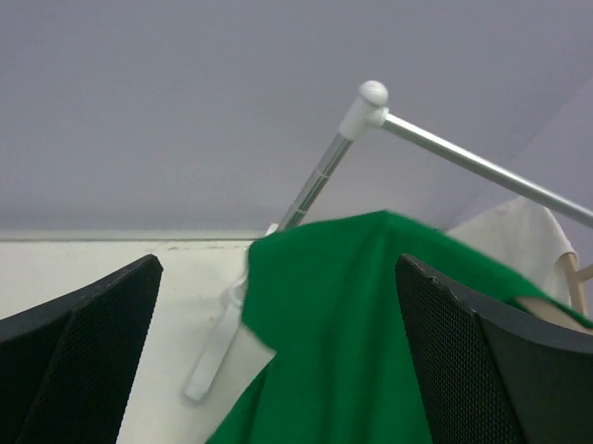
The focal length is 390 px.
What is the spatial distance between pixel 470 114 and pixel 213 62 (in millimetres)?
501

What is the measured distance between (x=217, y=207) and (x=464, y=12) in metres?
0.518

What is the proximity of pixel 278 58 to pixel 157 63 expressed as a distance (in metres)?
0.164

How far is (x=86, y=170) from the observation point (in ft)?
1.943

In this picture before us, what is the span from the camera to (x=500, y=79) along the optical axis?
70.2 centimetres

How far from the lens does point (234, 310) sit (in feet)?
2.114

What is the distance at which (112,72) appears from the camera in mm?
494

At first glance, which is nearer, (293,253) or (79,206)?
(293,253)

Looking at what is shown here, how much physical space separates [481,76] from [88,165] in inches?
26.49

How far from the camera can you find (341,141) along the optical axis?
0.429m

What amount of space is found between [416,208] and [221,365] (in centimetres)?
58.8

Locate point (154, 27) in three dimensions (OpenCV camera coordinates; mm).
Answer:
(-173, -237, 469)

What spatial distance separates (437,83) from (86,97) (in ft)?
1.797

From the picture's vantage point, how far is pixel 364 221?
420 mm

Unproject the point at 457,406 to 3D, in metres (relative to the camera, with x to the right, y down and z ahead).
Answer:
(0.042, 0.048, 0.100)

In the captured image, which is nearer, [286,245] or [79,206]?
[286,245]

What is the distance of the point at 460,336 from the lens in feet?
0.320

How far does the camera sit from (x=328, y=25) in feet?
1.744

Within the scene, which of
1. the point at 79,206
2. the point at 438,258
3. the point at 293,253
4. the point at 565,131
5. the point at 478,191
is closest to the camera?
the point at 438,258

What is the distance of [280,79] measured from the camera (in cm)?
57.4

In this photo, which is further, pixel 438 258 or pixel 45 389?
pixel 438 258

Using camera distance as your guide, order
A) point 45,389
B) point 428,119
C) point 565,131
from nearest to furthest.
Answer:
point 45,389 → point 428,119 → point 565,131

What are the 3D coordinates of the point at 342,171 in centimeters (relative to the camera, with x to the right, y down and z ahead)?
(8.9, -9.9, 76.3)
